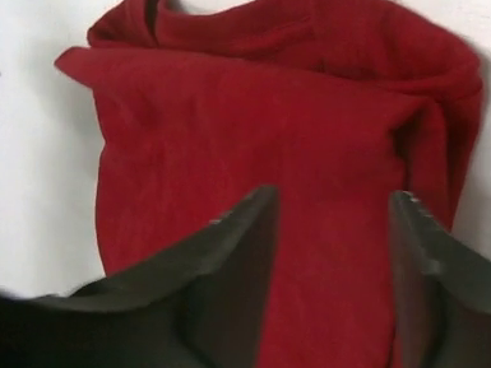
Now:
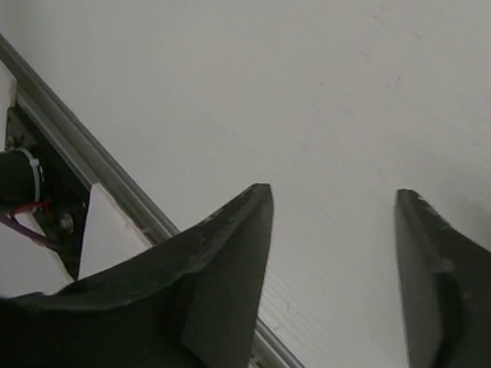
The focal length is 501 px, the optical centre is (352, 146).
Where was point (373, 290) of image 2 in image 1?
out of view
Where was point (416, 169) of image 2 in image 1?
out of view
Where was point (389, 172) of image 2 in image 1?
out of view
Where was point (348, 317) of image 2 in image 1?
out of view
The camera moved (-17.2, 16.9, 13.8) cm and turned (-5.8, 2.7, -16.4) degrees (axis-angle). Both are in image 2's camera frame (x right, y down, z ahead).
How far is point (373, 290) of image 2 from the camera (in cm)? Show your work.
In image 1: out of view, so can't triangulate
Depth ≈ 25.1 cm
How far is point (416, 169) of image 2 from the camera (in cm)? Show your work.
In image 1: out of view, so can't triangulate
Depth ≈ 22.7 cm
